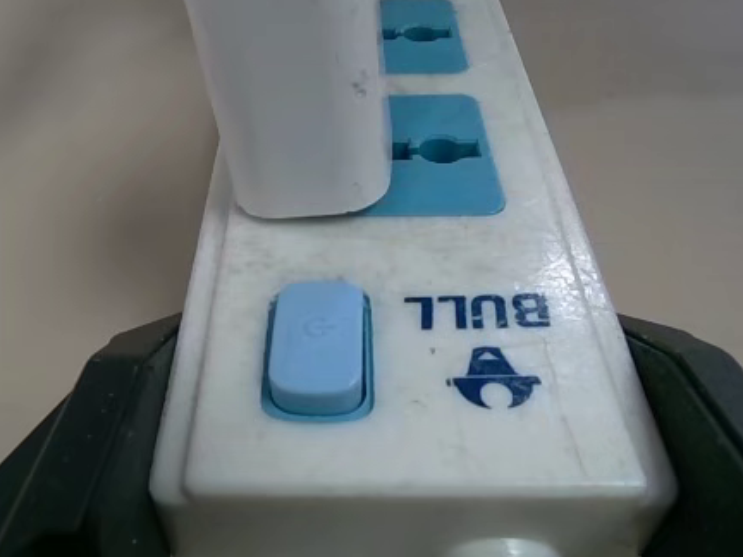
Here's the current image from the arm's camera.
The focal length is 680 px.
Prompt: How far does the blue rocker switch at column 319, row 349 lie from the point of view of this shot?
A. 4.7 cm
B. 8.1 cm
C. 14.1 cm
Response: B. 8.1 cm

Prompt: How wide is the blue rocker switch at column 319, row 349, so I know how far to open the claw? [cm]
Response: 1.3 cm

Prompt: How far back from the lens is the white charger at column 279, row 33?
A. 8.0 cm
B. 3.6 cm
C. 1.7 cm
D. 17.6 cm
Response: A. 8.0 cm

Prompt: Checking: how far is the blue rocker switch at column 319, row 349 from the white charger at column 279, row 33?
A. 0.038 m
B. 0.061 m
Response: A. 0.038 m

